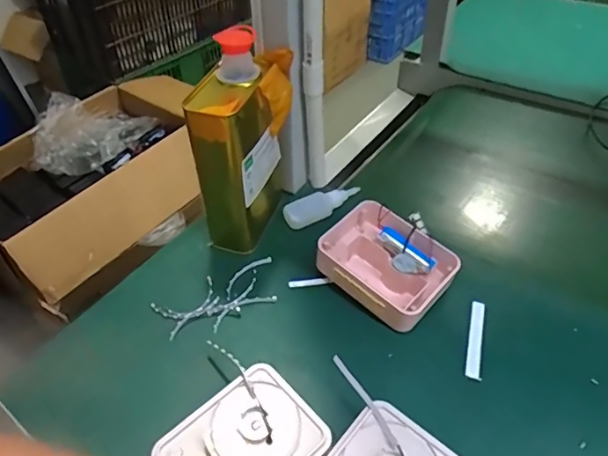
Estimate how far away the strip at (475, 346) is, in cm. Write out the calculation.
Endpoints: (477, 301), (472, 379)
True size ≈ 7.9 cm
Size in the image = sqrt((477 - 472)^2 + (379 - 301)^2) = 78 px
Focal length ≈ 500 px
Distance from the camera = focal length * true size / size in the image = 500 * 7.9 / 78 = 50.6 cm
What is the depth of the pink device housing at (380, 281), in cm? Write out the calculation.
Endpoints: (336, 222), (436, 301)
True size ≈ 13.9 cm
Size in the image = sqrt((436 - 336)^2 + (301 - 222)^2) = 127 px
Distance from the camera = focal length * true size / size in the image = 500 * 13.9 / 127 = 54.7 cm
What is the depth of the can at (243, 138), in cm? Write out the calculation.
Endpoints: (246, 24), (220, 248)
True size ≈ 25.5 cm
Size in the image = sqrt((246 - 220)^2 + (248 - 24)^2) = 226 px
Distance from the camera = focal length * true size / size in the image = 500 * 25.5 / 226 = 56.4 cm
